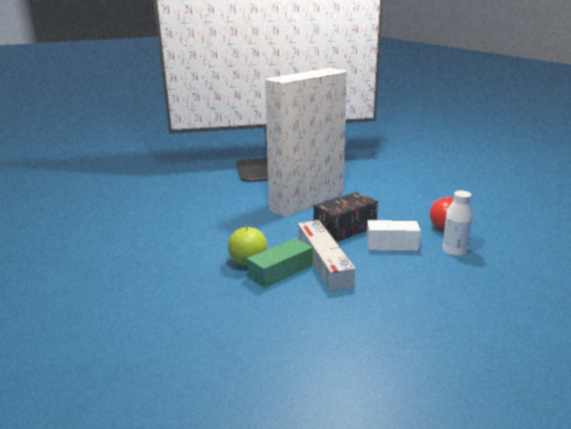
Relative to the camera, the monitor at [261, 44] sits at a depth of 1298 mm.
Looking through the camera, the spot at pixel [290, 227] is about 1108 mm away.
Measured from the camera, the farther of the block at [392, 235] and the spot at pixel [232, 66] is the spot at pixel [232, 66].
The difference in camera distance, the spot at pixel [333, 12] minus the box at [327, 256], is 389 mm.
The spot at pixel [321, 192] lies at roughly 1215 mm from the camera.
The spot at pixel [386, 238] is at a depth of 993 mm.
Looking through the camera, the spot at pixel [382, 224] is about 1008 mm away.
